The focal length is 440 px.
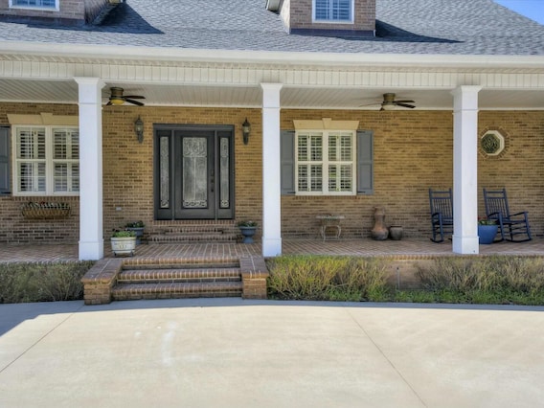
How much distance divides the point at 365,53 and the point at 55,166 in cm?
651

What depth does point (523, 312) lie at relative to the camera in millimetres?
5681

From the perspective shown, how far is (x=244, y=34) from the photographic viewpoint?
7.89 meters

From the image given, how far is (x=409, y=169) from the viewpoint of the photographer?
32.3 ft

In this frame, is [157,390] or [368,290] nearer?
[157,390]

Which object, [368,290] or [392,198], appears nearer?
[368,290]

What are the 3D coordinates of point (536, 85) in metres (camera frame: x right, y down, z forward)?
(4.42, -1.97, 7.41)

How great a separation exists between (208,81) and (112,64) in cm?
149

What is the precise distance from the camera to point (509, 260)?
7.06 m

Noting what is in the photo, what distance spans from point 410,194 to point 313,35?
4.06 m

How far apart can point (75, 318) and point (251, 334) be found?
87.6 inches

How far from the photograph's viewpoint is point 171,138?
9.46m

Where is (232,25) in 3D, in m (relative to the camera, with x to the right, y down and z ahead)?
(-0.78, -3.50, 8.63)

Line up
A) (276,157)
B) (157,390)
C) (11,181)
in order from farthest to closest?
(11,181)
(276,157)
(157,390)

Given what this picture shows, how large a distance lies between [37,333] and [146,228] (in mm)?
4593

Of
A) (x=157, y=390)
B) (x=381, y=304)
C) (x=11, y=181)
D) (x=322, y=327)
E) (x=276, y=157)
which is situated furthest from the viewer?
(x=11, y=181)

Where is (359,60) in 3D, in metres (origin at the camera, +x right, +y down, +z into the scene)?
(1.34, -2.20, 6.79)

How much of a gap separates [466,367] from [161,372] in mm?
2634

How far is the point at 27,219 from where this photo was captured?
889 centimetres

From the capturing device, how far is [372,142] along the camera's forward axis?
384 inches

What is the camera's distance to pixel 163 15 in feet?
29.4

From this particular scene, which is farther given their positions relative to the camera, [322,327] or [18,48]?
[18,48]

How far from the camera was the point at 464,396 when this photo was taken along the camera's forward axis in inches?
131
